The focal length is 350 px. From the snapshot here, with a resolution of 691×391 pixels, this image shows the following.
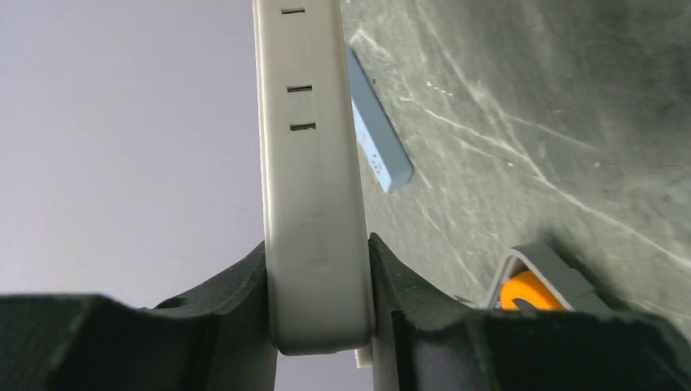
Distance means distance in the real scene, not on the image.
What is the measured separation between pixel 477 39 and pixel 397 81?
12.8cm

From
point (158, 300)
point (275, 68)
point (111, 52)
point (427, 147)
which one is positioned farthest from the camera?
point (158, 300)

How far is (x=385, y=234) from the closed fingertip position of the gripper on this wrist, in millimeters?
438

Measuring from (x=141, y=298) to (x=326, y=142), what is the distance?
64.8 cm

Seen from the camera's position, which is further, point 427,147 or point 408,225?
point 408,225

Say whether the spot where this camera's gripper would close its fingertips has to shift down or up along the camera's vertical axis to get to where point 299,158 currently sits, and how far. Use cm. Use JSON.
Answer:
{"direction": "up", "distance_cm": 2.9}

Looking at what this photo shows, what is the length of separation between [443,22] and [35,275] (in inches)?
27.85

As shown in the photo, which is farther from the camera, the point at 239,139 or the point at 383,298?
the point at 239,139

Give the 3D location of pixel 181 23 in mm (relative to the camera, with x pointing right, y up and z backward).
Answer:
(-258, 276, -551)

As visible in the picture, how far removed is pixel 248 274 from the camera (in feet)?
0.311

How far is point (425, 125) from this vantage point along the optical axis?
0.297 metres

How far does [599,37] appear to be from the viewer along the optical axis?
130mm

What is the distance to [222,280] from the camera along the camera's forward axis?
0.298 feet

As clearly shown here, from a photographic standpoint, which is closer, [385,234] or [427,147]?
[427,147]

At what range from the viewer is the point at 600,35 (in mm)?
129

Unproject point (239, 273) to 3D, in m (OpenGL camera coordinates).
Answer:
(-0.029, -0.021, -0.096)

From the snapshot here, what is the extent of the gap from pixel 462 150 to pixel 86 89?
0.572 m

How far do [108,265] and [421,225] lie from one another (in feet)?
1.743

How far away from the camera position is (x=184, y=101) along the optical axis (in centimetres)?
57.3

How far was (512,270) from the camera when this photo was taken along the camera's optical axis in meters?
0.206

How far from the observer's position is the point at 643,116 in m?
0.125

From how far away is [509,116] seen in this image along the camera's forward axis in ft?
0.634

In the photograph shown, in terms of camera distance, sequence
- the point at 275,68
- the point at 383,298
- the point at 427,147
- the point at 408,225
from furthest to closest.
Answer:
the point at 408,225 > the point at 427,147 > the point at 275,68 > the point at 383,298

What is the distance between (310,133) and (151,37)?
57.3 cm

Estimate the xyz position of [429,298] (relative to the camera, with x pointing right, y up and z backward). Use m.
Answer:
(0.019, -0.023, -0.080)

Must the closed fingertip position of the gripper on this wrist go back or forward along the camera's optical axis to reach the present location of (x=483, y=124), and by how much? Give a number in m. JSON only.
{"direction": "forward", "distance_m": 0.069}

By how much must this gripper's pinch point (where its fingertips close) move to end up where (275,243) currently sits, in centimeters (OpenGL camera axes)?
(-1.4, 0.4, 4.8)
